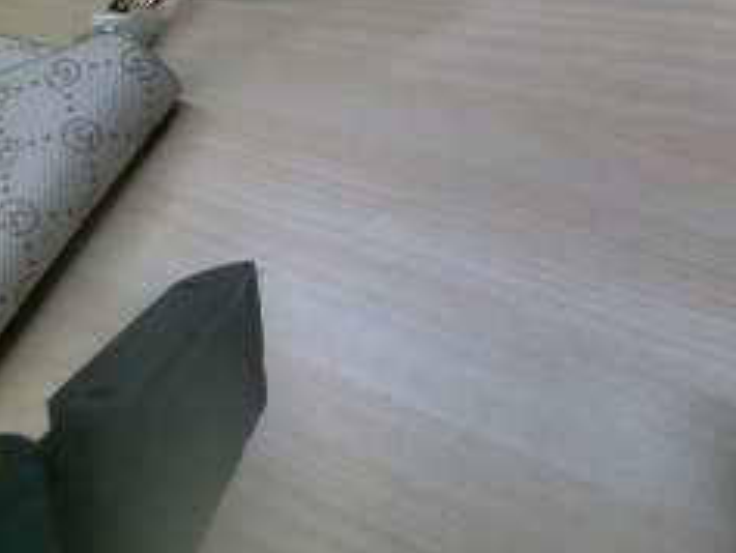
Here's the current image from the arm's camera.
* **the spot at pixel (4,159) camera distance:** 0.17 metres
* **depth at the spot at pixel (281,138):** 0.18 metres
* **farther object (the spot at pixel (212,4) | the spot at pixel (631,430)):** the spot at pixel (212,4)
